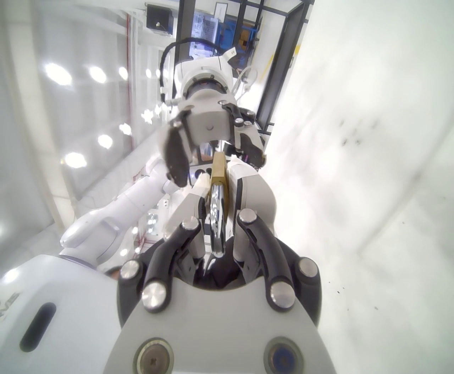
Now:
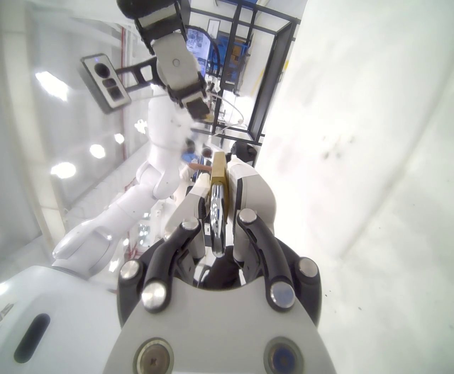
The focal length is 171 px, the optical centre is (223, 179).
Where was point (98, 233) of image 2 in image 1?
[107, 223]
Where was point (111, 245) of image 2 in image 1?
[118, 236]
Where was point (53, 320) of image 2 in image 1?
[59, 309]
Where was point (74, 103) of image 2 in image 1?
[81, 93]
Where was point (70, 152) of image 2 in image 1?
[79, 142]
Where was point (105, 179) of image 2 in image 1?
[113, 168]
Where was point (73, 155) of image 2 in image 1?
[82, 145]
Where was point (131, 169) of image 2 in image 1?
[139, 159]
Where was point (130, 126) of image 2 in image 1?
[137, 117]
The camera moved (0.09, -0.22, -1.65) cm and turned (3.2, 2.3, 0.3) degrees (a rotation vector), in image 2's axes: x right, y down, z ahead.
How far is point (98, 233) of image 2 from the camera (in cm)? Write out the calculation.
Same point in image 1: (107, 223)
Lens distortion: small
Corrected for the turn = (107, 223) rotated by (-3.2, -2.3, -0.3) degrees = (95, 235)
Shift in x = 95 - 98 = -3 px, too small to triangulate
Estimated depth ≈ 40.9 cm
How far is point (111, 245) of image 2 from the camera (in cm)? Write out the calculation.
Same point in image 1: (118, 236)
Lens distortion: small
Corrected for the turn = (118, 236) rotated by (-3.2, -2.3, -0.3) degrees = (106, 249)
Shift in x = 106 - 111 = -5 px, too small to triangulate
Estimated depth ≈ 42.4 cm
